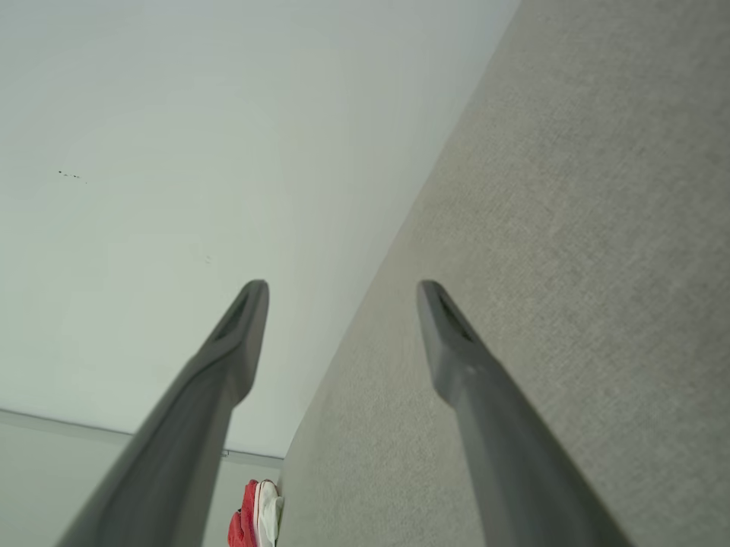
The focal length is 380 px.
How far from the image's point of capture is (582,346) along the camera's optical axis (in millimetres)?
175

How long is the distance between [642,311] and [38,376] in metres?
1.20

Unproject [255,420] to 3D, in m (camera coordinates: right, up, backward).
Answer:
(-0.298, -0.400, -0.994)

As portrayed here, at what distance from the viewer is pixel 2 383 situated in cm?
86.5

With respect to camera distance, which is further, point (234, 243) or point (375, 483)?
point (234, 243)

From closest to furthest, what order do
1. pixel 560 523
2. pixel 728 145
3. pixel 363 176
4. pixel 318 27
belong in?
pixel 560 523, pixel 728 145, pixel 318 27, pixel 363 176

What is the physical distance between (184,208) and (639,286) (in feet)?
2.17

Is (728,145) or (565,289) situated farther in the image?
(565,289)

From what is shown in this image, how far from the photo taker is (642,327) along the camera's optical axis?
0.15 metres

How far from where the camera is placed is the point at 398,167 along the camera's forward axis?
621 mm

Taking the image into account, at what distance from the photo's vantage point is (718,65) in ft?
0.50

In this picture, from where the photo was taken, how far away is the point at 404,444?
0.29m

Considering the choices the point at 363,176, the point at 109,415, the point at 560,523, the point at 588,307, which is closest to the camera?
the point at 560,523

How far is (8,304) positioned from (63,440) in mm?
427

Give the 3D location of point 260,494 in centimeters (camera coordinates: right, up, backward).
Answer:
(-18.8, -39.8, -65.2)

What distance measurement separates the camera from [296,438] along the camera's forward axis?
66.7 centimetres

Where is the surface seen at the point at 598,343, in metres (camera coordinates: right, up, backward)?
(0.102, -0.030, -0.169)

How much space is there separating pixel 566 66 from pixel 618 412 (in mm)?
210

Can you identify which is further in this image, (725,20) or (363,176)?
(363,176)

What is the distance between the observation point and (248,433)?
1025 mm

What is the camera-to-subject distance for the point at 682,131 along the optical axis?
0.521ft

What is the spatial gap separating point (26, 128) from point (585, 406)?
794 millimetres

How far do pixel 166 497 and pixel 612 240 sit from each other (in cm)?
19.4
